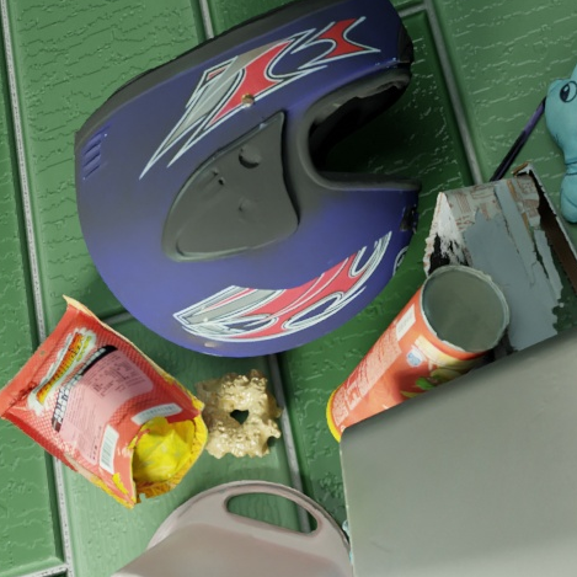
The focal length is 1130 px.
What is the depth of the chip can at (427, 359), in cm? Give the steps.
Edges: (477, 270), (338, 441)
Actual size across the line of sight ≈ 17.1 cm
Size in the image = √((477 - 338)² + (441 - 270)²) = 220 px
Distance = focal length × actual size / size in the image = 1130 × 17.1 / 220 = 87.8 cm
